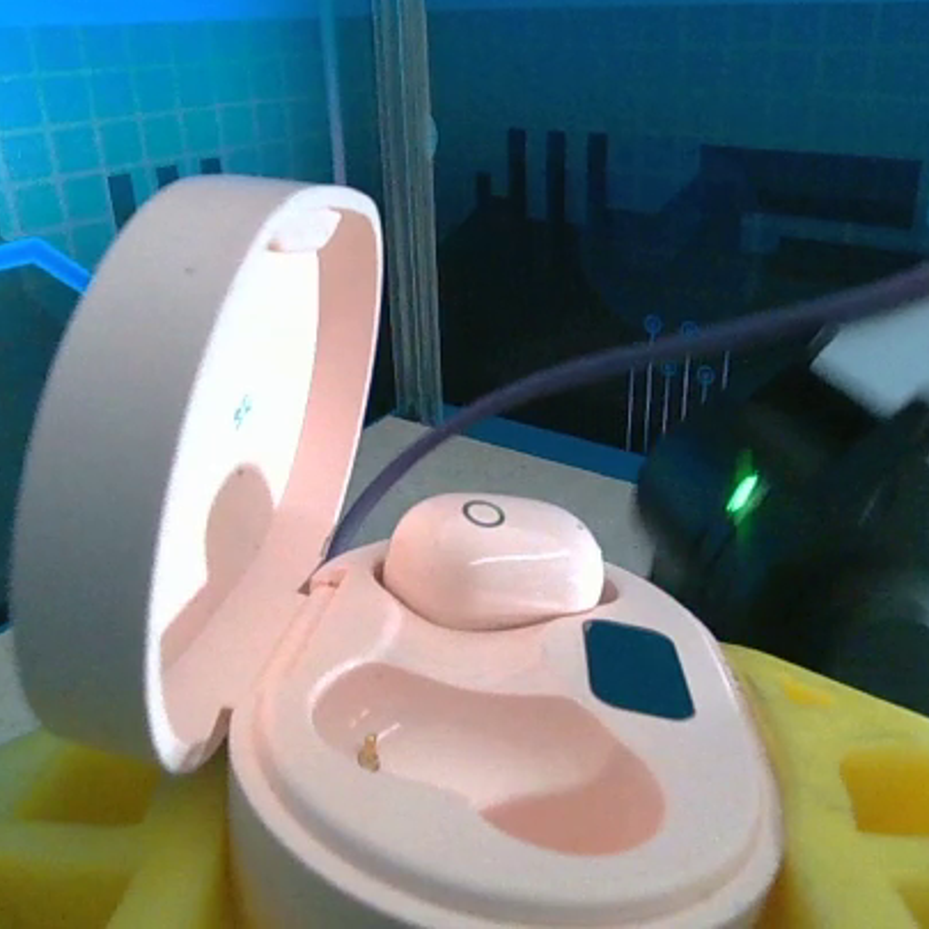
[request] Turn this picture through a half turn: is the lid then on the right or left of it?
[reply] right
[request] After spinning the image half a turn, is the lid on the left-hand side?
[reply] no
